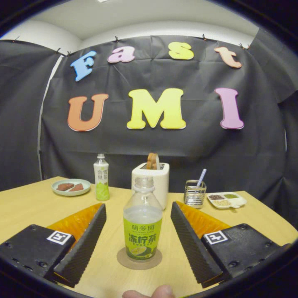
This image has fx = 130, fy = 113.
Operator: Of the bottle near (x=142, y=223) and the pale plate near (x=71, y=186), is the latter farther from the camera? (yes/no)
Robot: yes
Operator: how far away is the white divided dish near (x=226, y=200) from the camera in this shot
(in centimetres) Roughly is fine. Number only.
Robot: 46
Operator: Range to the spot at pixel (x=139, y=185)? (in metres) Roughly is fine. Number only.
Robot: 0.18
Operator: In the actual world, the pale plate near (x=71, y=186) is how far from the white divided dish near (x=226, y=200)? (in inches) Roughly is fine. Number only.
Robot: 29
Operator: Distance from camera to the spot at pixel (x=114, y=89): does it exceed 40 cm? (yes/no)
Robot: yes
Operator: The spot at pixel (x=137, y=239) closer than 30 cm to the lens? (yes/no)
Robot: yes
